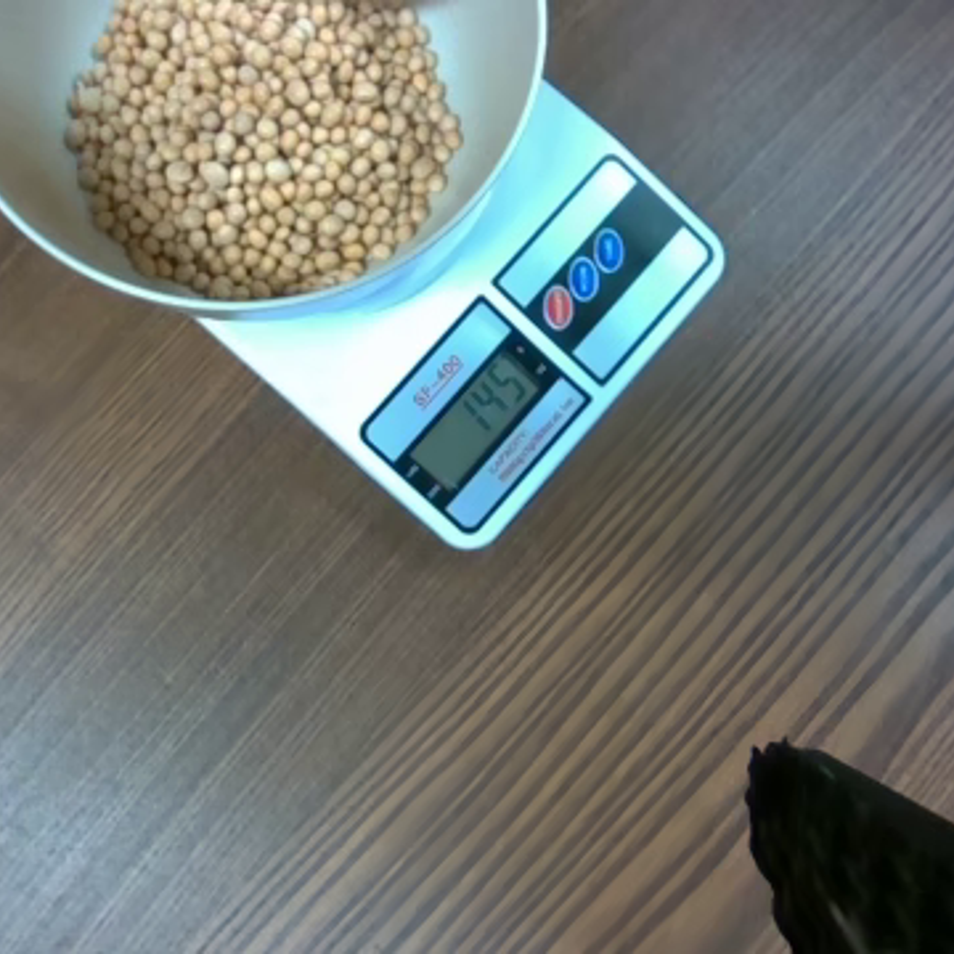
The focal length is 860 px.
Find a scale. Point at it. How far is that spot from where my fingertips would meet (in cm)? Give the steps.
Where the fingertips would meet: pixel (367, 784), depth ≈ 9.5 cm
Scale: pixel (459, 374), depth ≈ 30.6 cm
Ahead = object depth - fingertip depth = 30.6 - 9.5 = 21.1 cm
Right of the fingertips ≈ 3.1 cm
Down from the fingertips ≈ -7.1 cm
Distance = sqrt(ahead^2 + right^2 + down^2) = sqrt(21.1^2 + 3.1^2 + (-7.1)^2) = 22.5 cm
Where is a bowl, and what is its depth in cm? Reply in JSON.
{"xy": [11, 43], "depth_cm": 25.2}
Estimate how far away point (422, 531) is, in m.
0.319
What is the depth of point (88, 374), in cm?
32.5
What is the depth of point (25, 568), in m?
0.317
